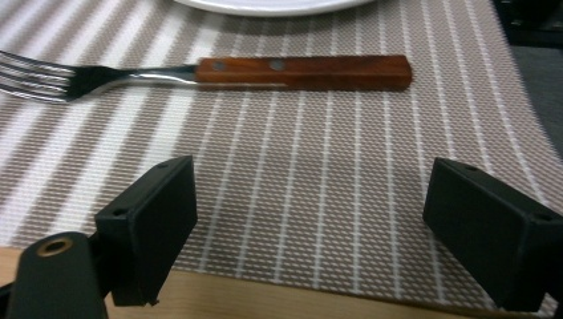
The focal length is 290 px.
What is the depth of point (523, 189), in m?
0.109
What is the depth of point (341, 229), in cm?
10.3
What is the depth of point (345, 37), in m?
0.155
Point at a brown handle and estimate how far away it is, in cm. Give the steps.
Pixel: (359, 72)
Edges: (195, 73), (410, 73)
Size in the image = 410 − 195 = 215 px
Physical size ≈ 9.8 cm
Depth = focal length × physical size / size in the image = 290 × 9.8 / 215 = 13.2 cm
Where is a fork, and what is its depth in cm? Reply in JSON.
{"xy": [48, 83], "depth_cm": 14.0}
